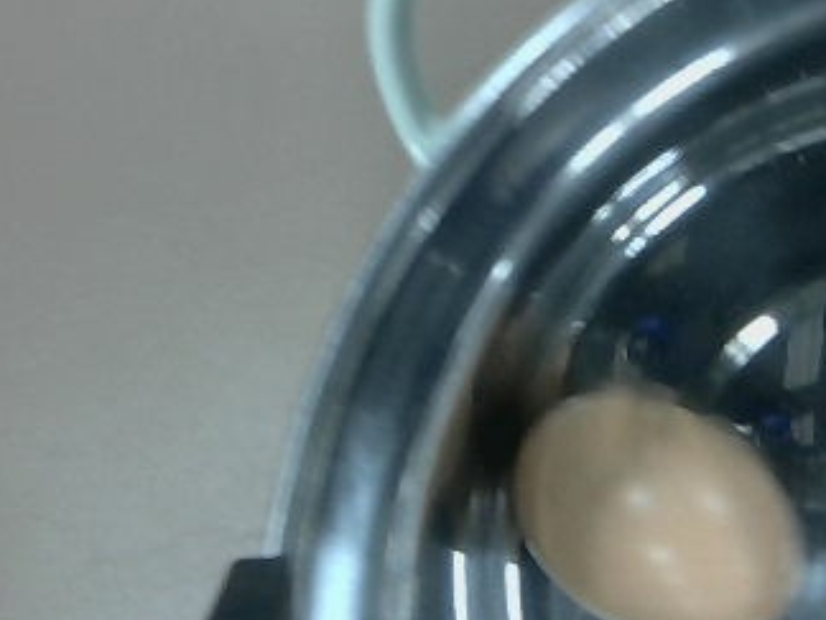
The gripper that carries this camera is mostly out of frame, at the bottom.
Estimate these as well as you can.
[INFO] the egg @ column 653, row 514 left/right of gripper: right
[INFO] the egg @ column 653, row 514 forward separation from the jaw tips along the gripper's axis (inches): 2.5
